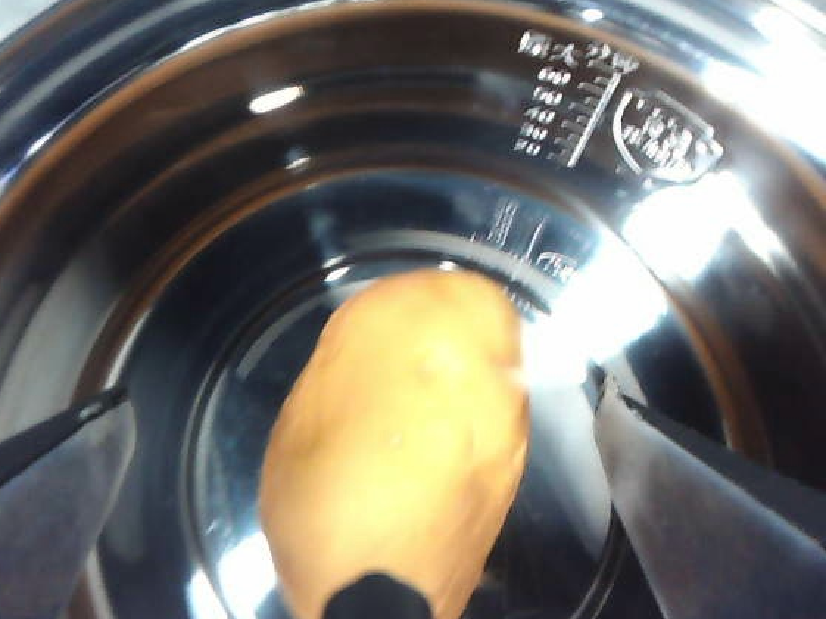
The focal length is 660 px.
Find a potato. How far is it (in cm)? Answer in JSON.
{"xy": [395, 457], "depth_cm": 13.7}
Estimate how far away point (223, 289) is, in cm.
21.2
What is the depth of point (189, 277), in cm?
20.4
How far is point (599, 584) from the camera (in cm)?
19.4
